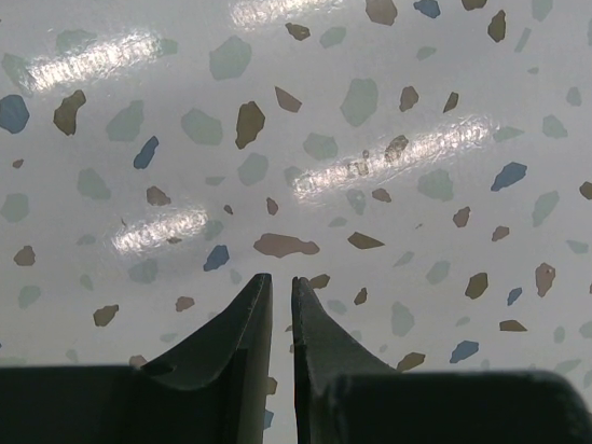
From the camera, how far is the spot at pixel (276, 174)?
~191 mm
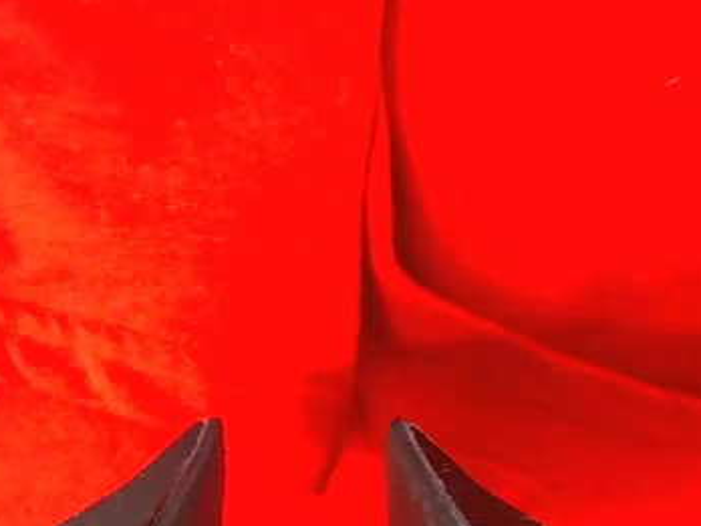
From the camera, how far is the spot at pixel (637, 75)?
~142 mm
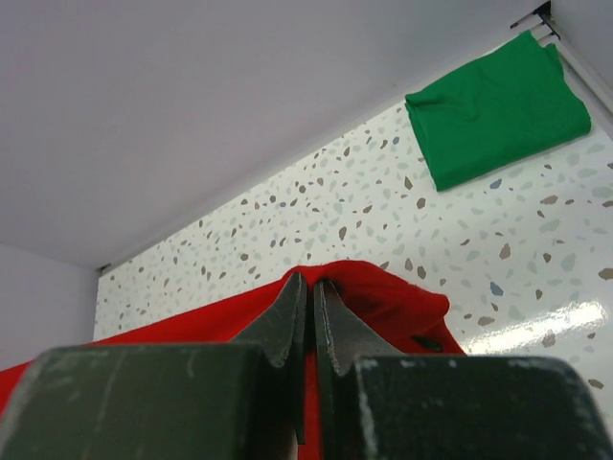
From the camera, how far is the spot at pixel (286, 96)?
~662 mm
